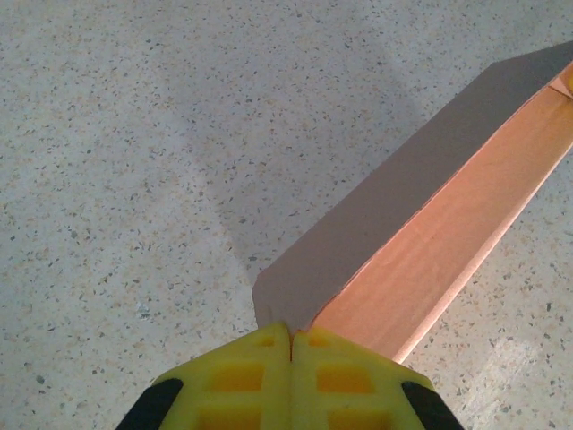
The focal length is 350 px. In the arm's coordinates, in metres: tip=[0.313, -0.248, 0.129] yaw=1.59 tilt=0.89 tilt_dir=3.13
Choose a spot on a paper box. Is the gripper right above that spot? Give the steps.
Paper box: at (430, 233)
Where the gripper would land: (285, 355)
Error right in the image ≈ 0.054 m
Error up in the image ≈ 0.042 m
Image right, in the arm's axes = (cos(yaw), sin(yaw)) = (cos(1.59), sin(1.59)) = (-0.019, 1.000)
Image up, in the arm's axes = (-sin(yaw), cos(yaw)) = (-1.000, -0.019)
Move = error right · image right + error up · image up = 0.054 · (-0.019, 1.000) + 0.042 · (-1.000, -0.019) = (-0.043, 0.053) m
New position = tip + move = (0.313, -0.248) + (-0.043, 0.053) = (0.270, -0.195) m
Distance to move = √((-0.043)² + 0.053²) = 0.068 m
Lined up (within 0.02 m)? 0.068 ≥ 0.02, so no
